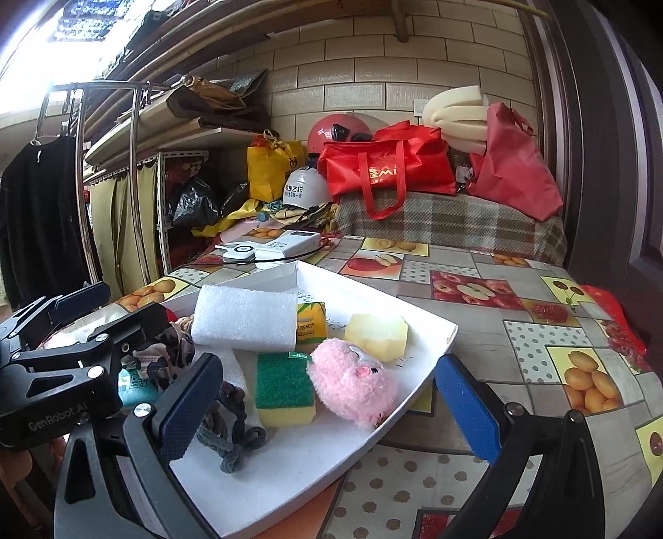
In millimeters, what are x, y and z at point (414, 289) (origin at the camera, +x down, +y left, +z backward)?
(12, -134, -382)

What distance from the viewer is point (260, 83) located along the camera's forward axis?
3.144ft

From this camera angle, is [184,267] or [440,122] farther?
[440,122]

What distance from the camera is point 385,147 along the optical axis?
65.8 centimetres

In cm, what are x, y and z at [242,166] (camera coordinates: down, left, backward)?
(-56.1, 42.2, -111.6)

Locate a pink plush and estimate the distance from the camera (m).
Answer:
(352, 384), 0.153 m

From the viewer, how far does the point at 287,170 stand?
2.981 feet

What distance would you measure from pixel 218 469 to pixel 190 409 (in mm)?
97

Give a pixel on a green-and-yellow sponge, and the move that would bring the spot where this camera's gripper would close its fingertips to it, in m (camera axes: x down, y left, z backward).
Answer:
(284, 390), offset (0.040, 0.032, -0.036)

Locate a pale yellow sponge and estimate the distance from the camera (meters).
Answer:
(377,336), 0.233 meters

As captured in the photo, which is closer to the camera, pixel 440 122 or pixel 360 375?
pixel 360 375

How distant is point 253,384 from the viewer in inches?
7.47

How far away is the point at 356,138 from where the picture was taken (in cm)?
77.0

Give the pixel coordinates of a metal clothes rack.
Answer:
(81, 188)

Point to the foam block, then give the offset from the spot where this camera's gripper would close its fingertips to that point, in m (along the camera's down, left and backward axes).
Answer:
(245, 317), offset (-0.007, 0.070, -0.072)

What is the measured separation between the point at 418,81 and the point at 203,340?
114.8 centimetres

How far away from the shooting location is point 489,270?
0.450 meters

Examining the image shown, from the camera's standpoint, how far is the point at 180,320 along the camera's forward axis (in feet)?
0.678

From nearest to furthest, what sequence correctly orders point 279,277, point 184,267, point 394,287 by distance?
point 279,277, point 394,287, point 184,267

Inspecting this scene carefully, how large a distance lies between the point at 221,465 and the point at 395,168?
708mm

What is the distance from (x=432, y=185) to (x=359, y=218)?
9.61 inches

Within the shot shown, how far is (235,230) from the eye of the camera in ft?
3.131

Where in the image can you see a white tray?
(431, 332)
